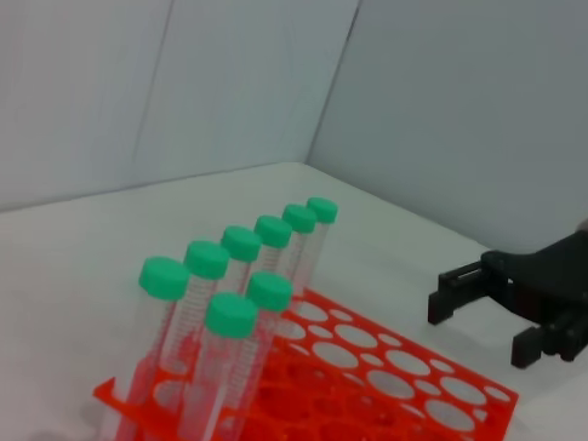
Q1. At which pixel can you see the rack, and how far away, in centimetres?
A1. 468,413, 42.4 cm

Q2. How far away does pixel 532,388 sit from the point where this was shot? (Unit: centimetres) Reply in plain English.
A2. I'd say 60.8 cm.

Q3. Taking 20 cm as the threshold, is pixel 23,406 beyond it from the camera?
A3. Yes.

